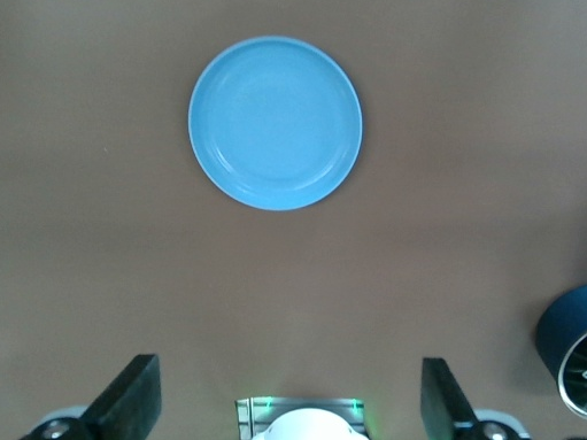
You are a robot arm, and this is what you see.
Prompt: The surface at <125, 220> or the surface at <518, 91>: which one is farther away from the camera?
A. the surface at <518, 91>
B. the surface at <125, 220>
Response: B. the surface at <125, 220>

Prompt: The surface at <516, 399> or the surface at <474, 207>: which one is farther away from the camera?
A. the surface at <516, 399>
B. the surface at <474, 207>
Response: A. the surface at <516, 399>

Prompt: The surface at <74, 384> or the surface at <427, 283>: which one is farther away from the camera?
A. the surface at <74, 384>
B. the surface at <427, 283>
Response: A. the surface at <74, 384>

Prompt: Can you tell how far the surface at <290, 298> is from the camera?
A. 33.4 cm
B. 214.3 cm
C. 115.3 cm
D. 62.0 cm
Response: D. 62.0 cm

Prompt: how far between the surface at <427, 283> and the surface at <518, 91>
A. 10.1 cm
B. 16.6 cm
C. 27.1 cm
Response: C. 27.1 cm

